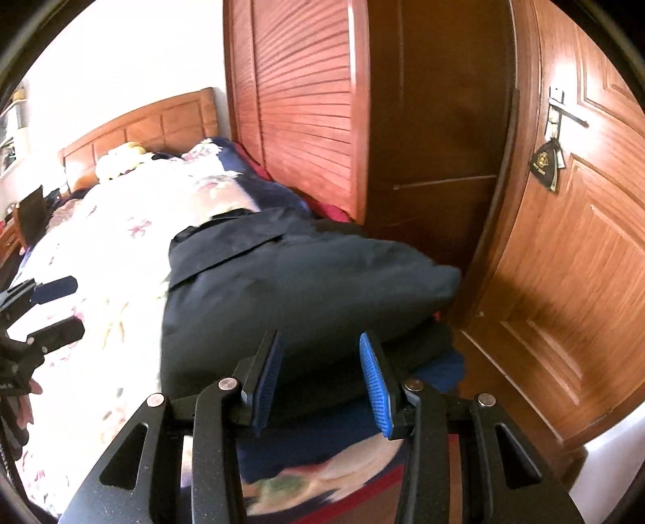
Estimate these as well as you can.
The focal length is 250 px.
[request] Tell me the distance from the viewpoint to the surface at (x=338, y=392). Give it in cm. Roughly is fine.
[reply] 13cm
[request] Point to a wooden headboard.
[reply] (x=141, y=125)
